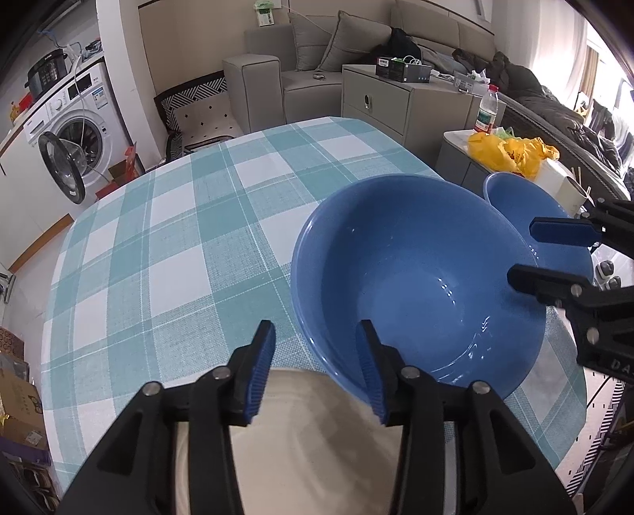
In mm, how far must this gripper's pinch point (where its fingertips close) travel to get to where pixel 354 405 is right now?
74

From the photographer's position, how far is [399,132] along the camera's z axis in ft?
2.359

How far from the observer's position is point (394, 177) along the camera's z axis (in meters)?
0.171

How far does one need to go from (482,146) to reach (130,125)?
5.088ft

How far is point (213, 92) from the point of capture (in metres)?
1.331

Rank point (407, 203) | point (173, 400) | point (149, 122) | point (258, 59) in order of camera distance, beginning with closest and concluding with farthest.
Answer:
1. point (173, 400)
2. point (407, 203)
3. point (258, 59)
4. point (149, 122)

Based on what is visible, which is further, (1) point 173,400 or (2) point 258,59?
(2) point 258,59

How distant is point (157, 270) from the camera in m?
0.244

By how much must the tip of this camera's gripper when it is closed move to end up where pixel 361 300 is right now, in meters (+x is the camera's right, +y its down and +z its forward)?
(0.035, -0.007, 0.049)

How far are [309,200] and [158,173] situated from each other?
1.035 feet

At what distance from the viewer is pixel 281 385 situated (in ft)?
0.523

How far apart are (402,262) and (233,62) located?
1353mm

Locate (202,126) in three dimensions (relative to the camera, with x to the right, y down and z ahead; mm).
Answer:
(-865, -1047, 1498)

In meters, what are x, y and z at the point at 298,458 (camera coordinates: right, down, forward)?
(-0.013, 0.145, 0.137)

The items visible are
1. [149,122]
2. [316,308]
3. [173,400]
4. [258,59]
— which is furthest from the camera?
[149,122]

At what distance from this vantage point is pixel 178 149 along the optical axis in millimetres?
1305

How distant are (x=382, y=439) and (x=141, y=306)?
0.868 feet

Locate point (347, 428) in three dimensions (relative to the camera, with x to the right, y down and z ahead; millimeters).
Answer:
(23, 117, 143)

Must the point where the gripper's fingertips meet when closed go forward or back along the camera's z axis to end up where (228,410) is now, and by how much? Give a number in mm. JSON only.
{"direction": "back", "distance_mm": 68}

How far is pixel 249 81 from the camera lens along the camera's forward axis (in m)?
0.835

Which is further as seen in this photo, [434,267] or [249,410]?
[434,267]

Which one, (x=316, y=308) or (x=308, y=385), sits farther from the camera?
(x=308, y=385)

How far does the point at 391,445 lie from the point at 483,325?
111 mm

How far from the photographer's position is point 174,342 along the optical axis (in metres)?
0.195

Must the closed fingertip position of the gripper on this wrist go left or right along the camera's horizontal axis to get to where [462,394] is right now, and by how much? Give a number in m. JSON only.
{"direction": "right", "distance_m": 0.052}

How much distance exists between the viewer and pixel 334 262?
160 mm

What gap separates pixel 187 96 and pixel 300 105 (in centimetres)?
95.0
